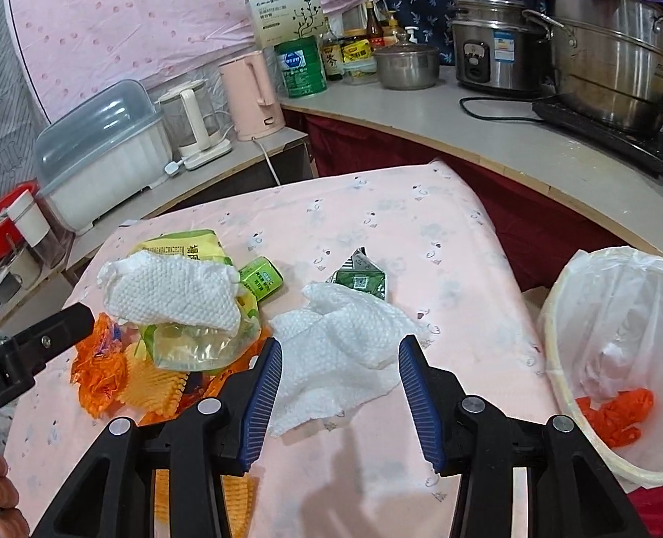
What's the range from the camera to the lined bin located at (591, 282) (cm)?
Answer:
about 25.7 cm
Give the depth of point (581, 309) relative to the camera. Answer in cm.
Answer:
about 28.1 cm
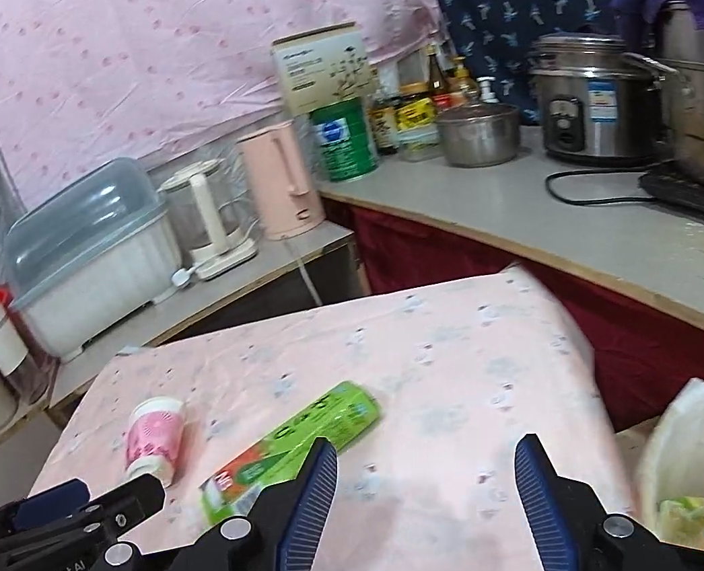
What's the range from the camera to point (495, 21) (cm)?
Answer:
about 97.1 cm
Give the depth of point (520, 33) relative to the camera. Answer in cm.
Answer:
about 92.9 cm
